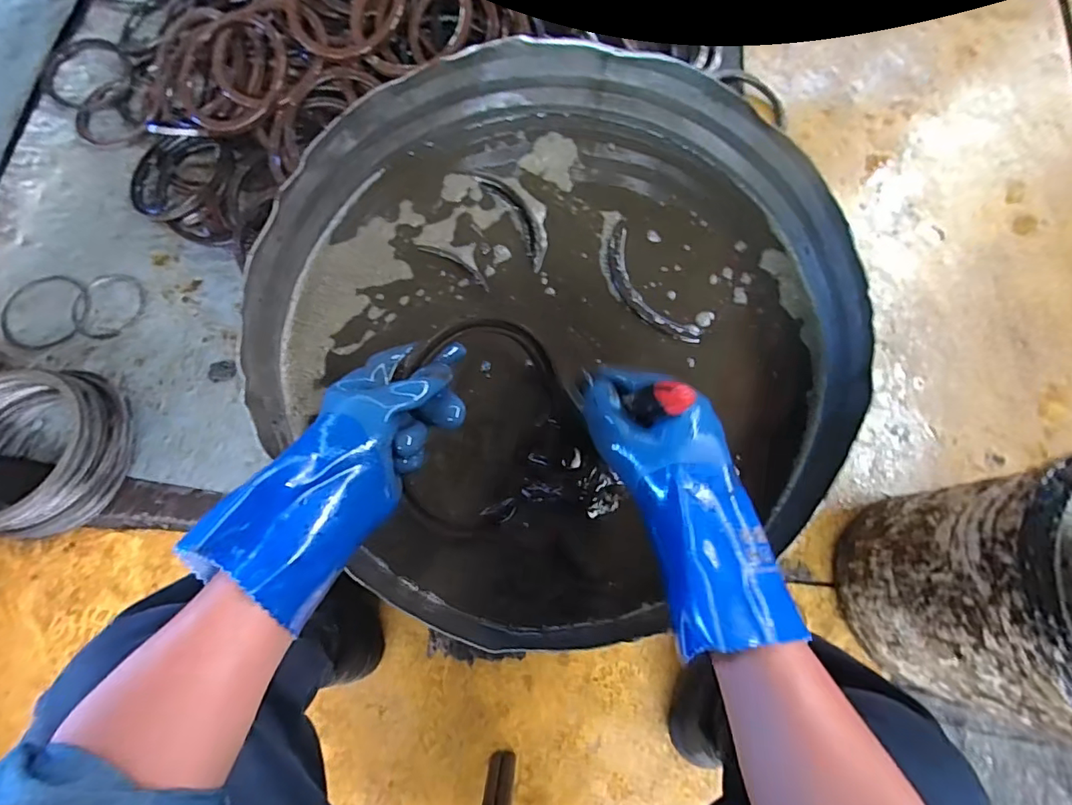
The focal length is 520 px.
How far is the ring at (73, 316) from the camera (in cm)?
82.4
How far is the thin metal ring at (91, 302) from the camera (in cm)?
82.9
